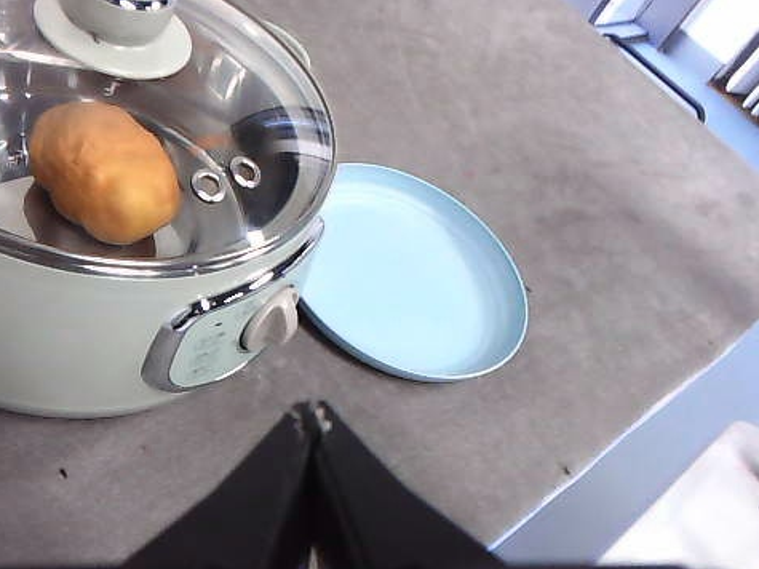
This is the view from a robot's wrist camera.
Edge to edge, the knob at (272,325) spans 3.6 centimetres.
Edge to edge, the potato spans 6.3 centimetres.
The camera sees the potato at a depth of 36.2 centimetres.
